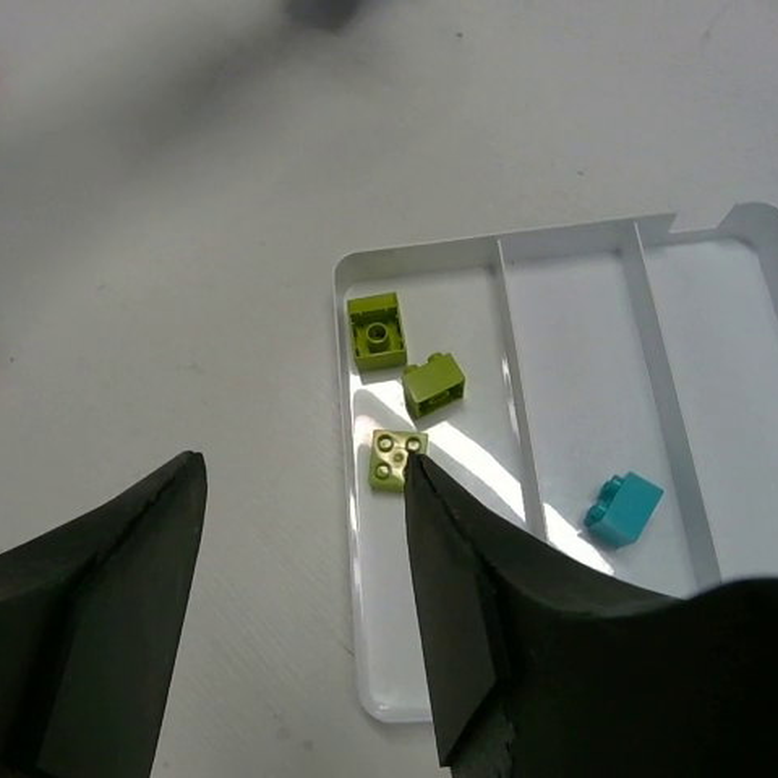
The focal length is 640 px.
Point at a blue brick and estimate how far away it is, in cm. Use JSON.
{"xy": [628, 501], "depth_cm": 32.4}
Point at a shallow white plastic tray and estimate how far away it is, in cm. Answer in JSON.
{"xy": [628, 344], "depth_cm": 38.2}
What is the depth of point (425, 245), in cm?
38.9
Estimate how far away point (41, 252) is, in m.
0.478
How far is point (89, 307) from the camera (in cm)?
45.4
